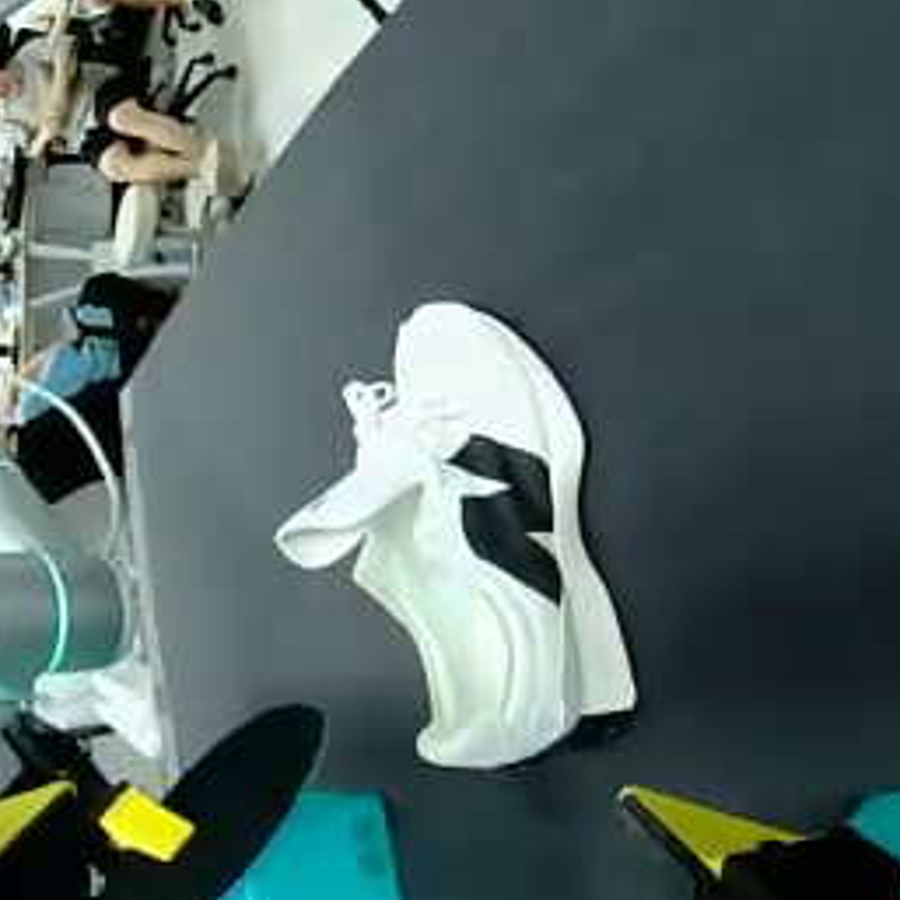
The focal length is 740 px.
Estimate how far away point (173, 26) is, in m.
3.265
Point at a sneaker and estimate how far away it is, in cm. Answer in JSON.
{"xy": [453, 506], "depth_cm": 39.1}
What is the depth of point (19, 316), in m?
2.863
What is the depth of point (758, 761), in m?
0.323
